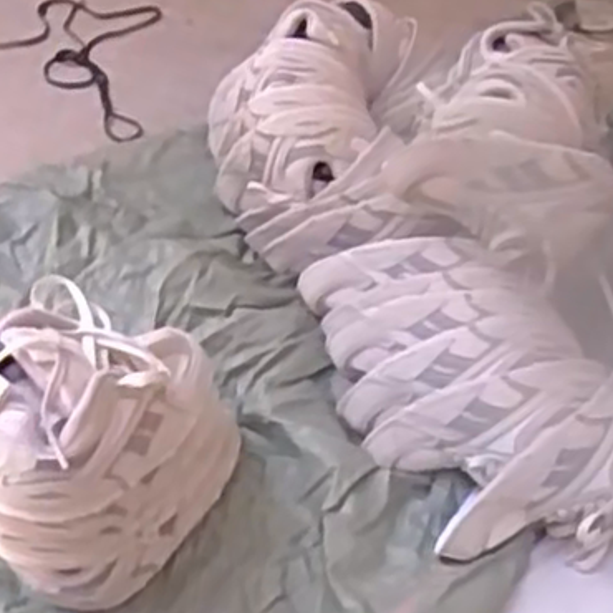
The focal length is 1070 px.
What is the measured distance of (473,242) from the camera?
95.1cm

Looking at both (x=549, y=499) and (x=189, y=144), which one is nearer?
(x=549, y=499)

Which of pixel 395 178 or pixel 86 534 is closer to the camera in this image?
pixel 86 534

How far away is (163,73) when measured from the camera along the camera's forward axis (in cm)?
141.8

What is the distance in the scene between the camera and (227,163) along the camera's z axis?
1142 millimetres

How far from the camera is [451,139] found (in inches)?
36.69

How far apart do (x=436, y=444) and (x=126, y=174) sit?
55.4 cm

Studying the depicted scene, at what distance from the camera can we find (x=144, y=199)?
46.42 inches

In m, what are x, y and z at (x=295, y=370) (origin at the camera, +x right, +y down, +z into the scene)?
(-0.009, 0.059, 0.998)

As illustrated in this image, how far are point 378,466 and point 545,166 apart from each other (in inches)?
11.50

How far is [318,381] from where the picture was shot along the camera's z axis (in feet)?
3.274

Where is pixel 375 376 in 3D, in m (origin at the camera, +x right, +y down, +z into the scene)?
(0.061, 0.062, 0.935)

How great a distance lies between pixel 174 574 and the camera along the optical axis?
87.5cm

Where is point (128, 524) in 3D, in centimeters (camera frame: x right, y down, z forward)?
(-13.1, 16.1, 80.8)

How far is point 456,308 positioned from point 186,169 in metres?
0.469

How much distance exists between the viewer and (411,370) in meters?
0.911

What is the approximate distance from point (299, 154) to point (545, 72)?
0.250 m

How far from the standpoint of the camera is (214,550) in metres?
0.881

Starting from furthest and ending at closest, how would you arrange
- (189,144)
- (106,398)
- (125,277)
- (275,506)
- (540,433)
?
(189,144), (125,277), (275,506), (540,433), (106,398)

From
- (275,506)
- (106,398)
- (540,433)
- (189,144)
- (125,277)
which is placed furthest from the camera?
(189,144)

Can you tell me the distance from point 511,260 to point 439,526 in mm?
237

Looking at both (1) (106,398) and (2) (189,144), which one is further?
(2) (189,144)

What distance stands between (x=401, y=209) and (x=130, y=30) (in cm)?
70.4
